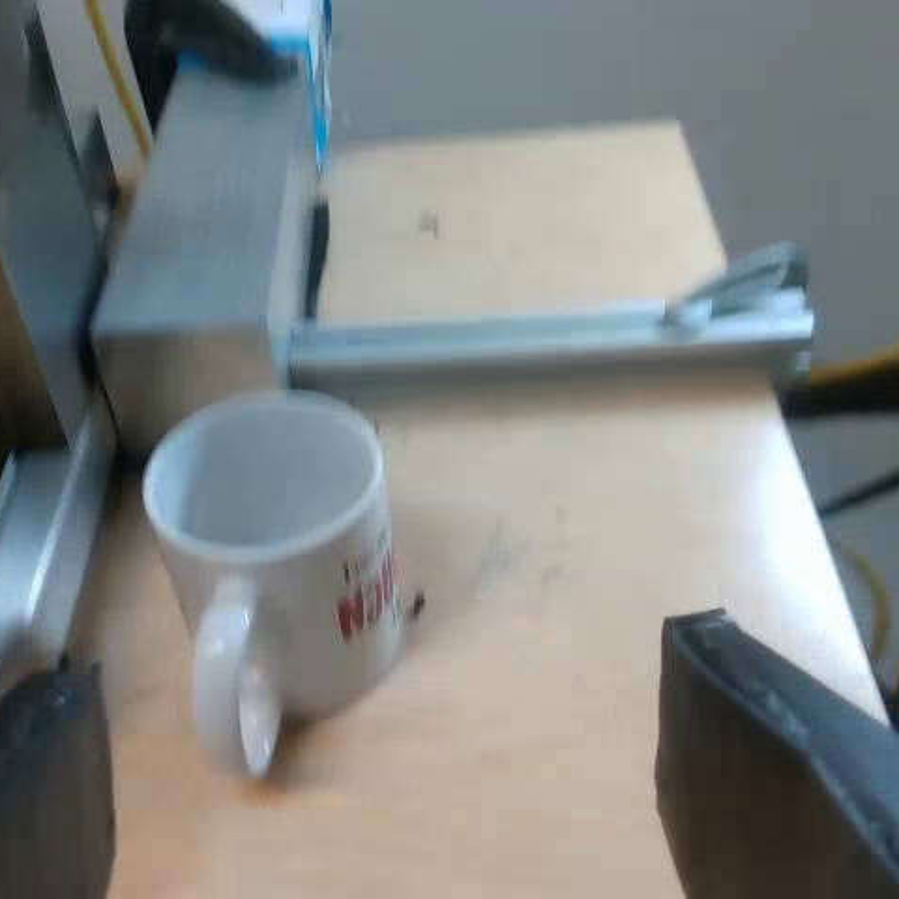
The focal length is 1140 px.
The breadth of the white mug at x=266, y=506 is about 74 millimeters.
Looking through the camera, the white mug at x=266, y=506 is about 444 millimeters away.
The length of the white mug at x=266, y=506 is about 120 millimeters.
